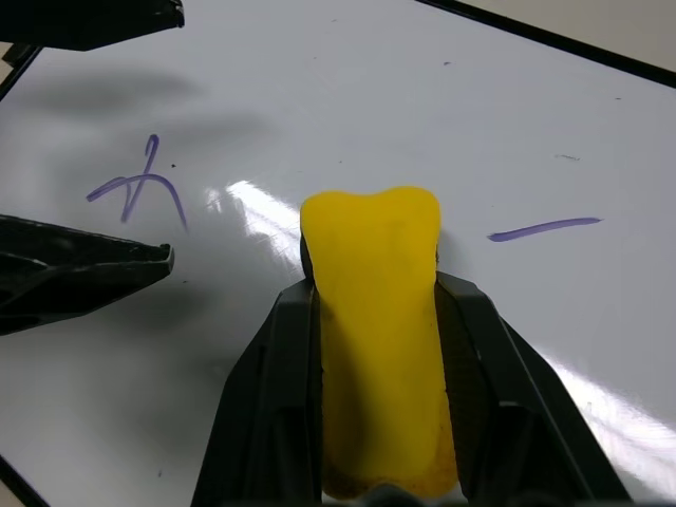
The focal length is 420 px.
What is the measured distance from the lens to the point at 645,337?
0.355ft

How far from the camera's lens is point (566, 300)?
114 mm

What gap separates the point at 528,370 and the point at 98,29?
13.4 cm

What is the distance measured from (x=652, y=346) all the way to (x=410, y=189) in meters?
0.07

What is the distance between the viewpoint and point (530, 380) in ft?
0.21

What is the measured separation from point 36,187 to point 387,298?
0.459 ft

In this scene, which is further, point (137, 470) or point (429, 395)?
point (137, 470)

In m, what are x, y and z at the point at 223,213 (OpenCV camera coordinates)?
(-0.036, -0.013, 0.139)

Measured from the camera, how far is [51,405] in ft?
0.41

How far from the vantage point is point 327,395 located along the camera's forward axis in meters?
0.09

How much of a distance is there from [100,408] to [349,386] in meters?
0.08

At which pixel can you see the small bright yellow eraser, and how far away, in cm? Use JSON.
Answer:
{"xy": [378, 317], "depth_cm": 9.0}

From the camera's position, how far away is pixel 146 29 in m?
0.12

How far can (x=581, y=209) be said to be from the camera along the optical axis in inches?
4.77

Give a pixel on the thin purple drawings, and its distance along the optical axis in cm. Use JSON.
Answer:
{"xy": [137, 190], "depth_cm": 14.6}

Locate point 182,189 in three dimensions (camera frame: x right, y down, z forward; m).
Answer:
(-0.052, -0.022, 0.144)

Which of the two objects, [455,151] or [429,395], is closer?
[429,395]

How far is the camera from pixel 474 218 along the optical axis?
0.12 m
